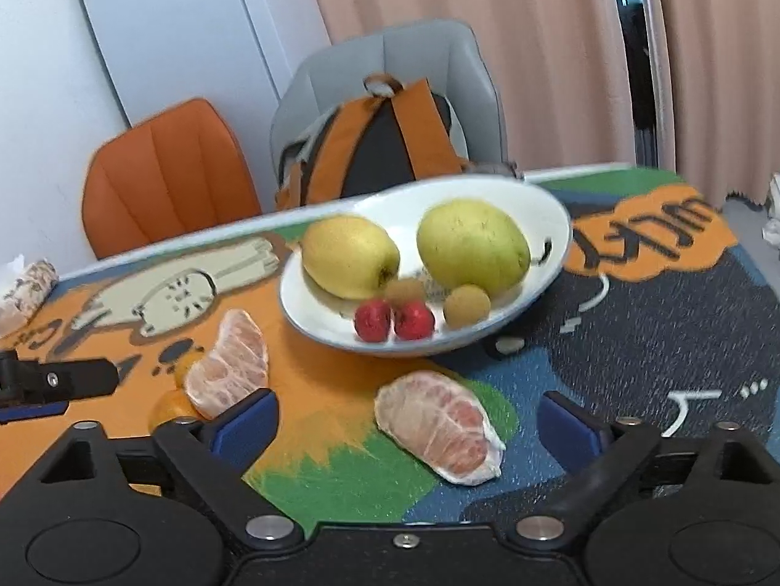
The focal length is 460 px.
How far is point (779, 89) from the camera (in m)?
1.158
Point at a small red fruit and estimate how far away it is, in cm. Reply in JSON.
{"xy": [415, 321], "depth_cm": 27.1}
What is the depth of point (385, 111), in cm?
74.8
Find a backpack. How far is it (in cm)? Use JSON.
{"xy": [377, 143], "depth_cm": 72.8}
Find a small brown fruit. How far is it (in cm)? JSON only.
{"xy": [466, 307], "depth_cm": 27.0}
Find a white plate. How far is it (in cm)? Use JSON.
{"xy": [316, 313], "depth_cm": 31.6}
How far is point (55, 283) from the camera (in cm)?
64.0
